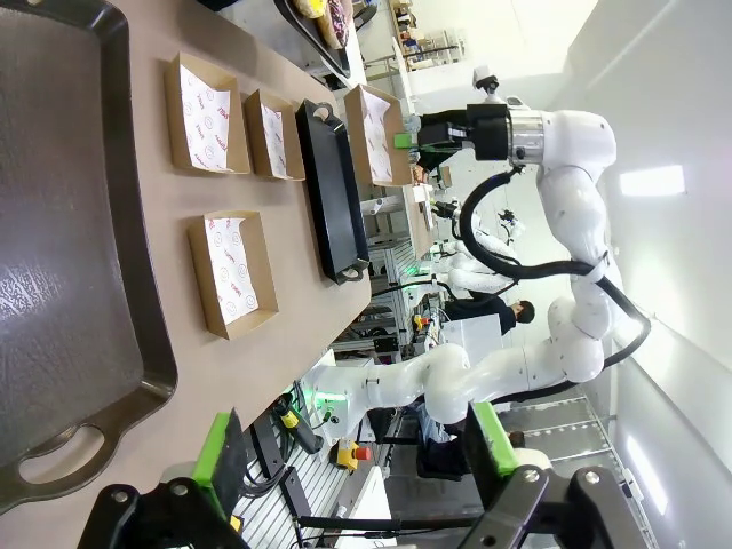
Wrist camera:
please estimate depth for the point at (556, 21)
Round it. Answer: around 3.4 meters
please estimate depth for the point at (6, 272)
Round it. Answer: around 0.2 meters
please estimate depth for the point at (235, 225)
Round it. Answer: around 0.5 meters
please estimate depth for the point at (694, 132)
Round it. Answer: around 1.8 meters
